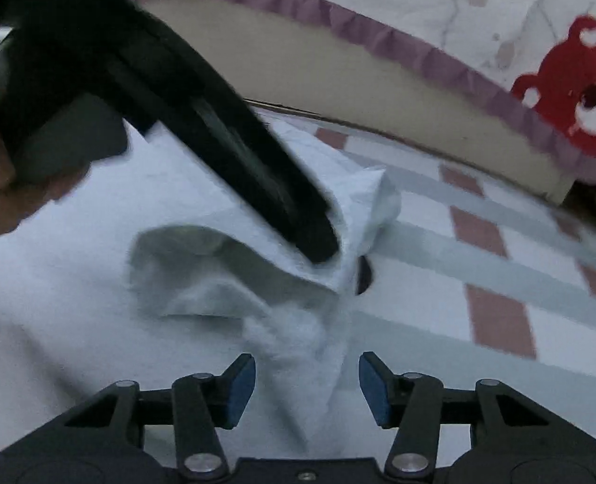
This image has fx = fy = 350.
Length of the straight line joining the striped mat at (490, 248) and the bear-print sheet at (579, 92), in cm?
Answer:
31.6cm
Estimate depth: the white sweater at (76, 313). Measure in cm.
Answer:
18.9cm
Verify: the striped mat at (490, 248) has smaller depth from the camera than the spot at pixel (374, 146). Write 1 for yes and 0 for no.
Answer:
1
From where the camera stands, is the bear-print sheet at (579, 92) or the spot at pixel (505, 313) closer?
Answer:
the spot at pixel (505, 313)
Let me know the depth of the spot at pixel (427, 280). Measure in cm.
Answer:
27.1cm
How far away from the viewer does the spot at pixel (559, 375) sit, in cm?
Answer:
21.1cm
